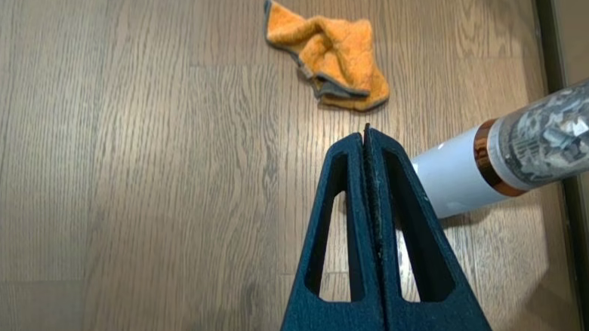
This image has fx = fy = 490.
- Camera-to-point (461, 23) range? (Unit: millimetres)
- 688 mm, roughly.
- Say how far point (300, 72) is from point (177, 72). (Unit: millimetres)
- approx 175 mm
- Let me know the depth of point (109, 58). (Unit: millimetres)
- Roughly 703 mm.
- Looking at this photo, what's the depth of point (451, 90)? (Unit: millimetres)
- About 662 mm from the camera.
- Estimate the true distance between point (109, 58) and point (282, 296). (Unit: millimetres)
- 418 mm
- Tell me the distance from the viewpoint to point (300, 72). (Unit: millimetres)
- I'd say 682 mm.
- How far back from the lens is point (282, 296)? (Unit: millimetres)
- Roughly 610 mm from the viewpoint.
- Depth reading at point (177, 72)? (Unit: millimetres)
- I'd estimate 692 mm.
